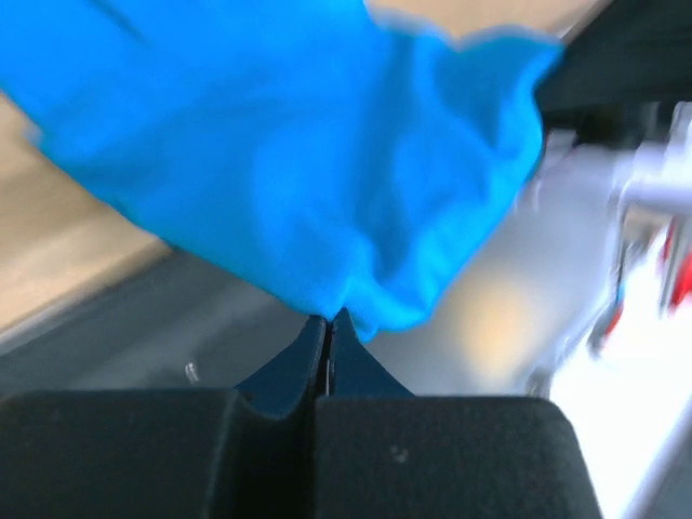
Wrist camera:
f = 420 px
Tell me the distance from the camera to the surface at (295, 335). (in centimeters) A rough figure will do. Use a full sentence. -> From the lens, the surface at (295, 335) is about 34cm away.
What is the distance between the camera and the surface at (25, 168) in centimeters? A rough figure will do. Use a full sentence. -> The depth at the surface at (25, 168) is 20cm.
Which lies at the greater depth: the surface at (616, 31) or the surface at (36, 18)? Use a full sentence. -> Between the surface at (616, 31) and the surface at (36, 18), the one lying at greater depth is the surface at (36, 18).
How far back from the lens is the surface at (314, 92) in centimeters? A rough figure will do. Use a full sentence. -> In this image, the depth of the surface at (314, 92) is roughly 23cm.
